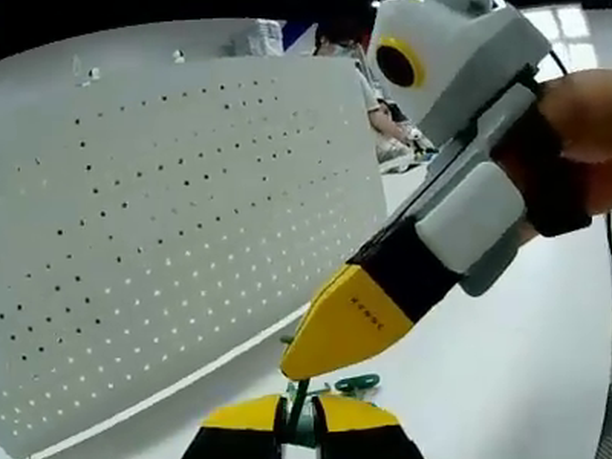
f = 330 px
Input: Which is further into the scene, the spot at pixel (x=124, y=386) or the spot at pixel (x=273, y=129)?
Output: spot at pixel (x=273, y=129)
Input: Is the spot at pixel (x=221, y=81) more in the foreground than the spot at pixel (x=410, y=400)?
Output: No
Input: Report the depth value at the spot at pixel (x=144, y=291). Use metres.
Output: 0.321
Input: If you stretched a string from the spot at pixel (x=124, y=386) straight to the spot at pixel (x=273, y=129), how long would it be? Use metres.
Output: 0.377
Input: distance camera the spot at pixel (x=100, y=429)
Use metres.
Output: 0.277
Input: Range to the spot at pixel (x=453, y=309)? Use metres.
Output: 0.378
